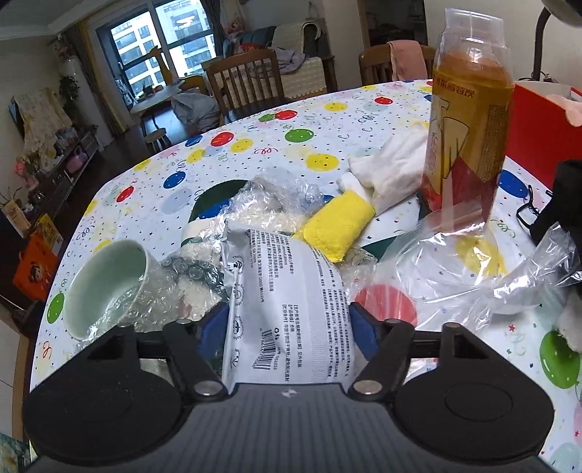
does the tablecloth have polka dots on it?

Yes, it has colorful polka dots.

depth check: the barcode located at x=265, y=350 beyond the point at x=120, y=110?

No.

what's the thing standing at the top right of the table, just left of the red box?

It's a tall cylindrical container with a gold-brown wrapper.

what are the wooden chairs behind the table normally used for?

sitting on

